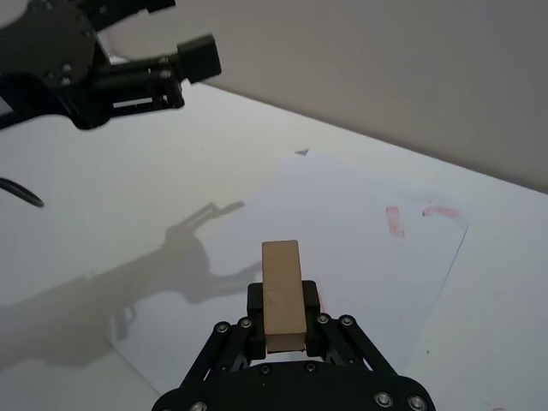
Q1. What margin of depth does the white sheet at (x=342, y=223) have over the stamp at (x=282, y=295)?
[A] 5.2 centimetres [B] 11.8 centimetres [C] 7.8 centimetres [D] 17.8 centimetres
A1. D

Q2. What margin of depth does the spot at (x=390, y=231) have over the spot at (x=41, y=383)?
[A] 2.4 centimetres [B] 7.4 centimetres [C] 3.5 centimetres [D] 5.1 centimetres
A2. B

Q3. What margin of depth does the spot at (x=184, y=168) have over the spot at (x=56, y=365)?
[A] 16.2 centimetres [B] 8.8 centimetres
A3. A

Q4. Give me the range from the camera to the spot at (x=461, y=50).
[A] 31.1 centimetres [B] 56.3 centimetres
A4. A

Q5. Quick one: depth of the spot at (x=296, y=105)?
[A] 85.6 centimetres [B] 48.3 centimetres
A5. B

